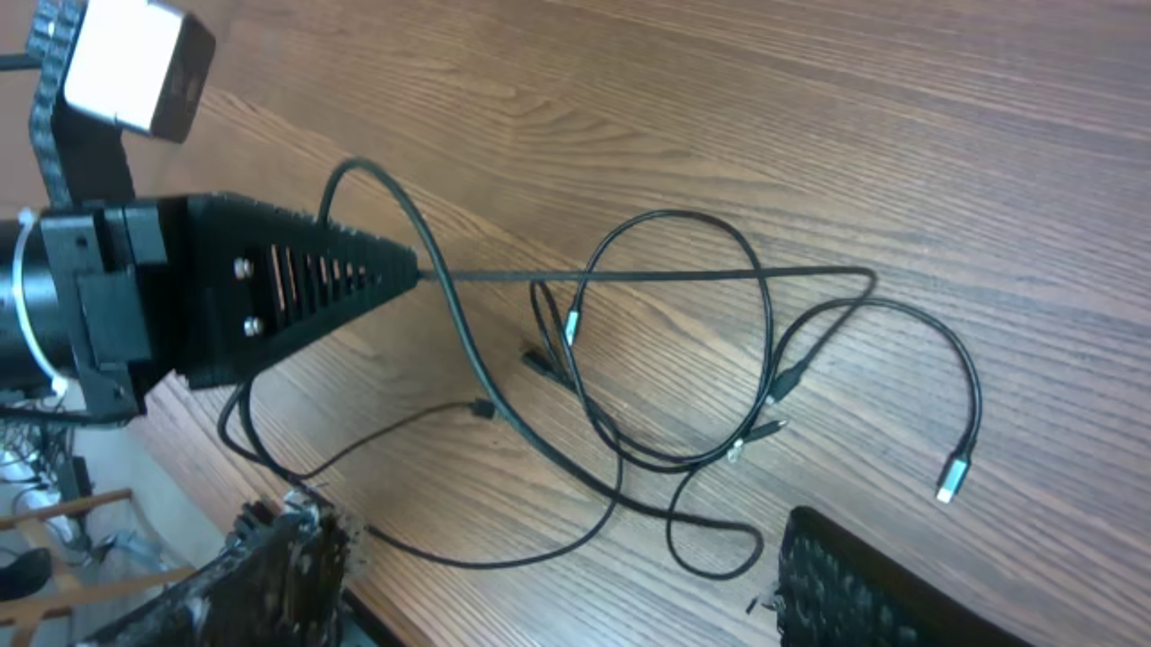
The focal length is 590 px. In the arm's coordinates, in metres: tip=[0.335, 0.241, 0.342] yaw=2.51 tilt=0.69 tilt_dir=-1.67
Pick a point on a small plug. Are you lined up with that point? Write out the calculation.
Small plug: pixel (957, 466)
Where the gripper would land if lowered straight down: (764, 441)
Error right in the image ≈ 0.116 m
Error up in the image ≈ -0.013 m
Image right, in the arm's axes = (cos(yaw), sin(yaw)) = (cos(2.51), sin(2.51)) = (-0.807, 0.590)
Image up, in the arm's axes = (-sin(yaw), cos(yaw)) = (-0.590, -0.807)
Move = error right · image right + error up · image up = 0.116 · (-0.807, 0.590) + (-0.013) · (-0.590, -0.807) = (-0.086, 0.079) m
New position = tip + move = (0.335, 0.241) + (-0.086, 0.079) = (0.249, 0.320) m
Length of the move = √((-0.086)² + 0.079²) = 0.117 m
Lined up (within 0.02 m)? 0.117 ≥ 0.02, so no
